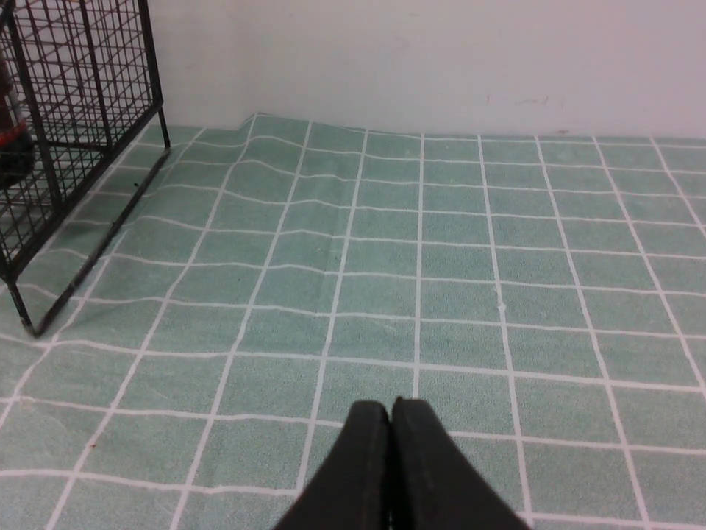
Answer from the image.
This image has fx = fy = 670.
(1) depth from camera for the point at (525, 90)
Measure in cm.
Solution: 54.0 cm.
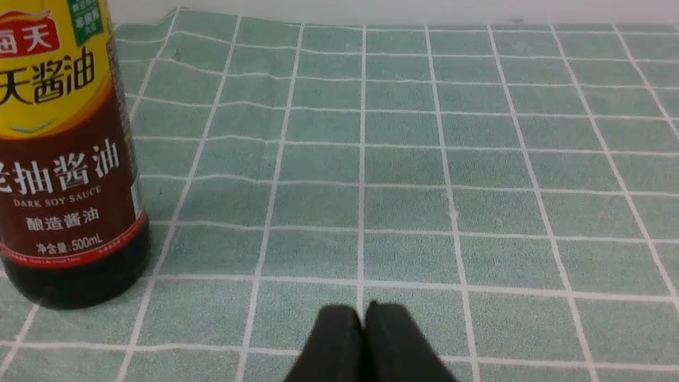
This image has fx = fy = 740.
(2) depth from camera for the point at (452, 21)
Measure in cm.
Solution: 56.7 cm.
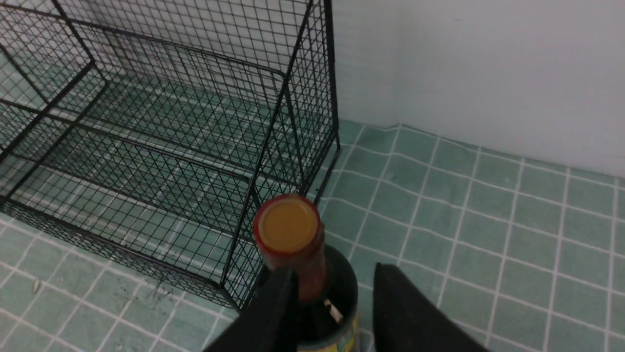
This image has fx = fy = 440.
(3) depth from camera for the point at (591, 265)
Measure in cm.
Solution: 43.8 cm.
